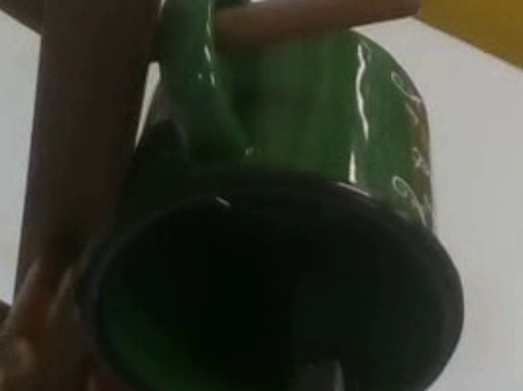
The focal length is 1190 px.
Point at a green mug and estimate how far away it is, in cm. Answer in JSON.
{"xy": [274, 246], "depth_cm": 33.4}
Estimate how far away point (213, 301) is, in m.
0.33
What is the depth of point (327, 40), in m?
0.30
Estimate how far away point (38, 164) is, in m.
0.29
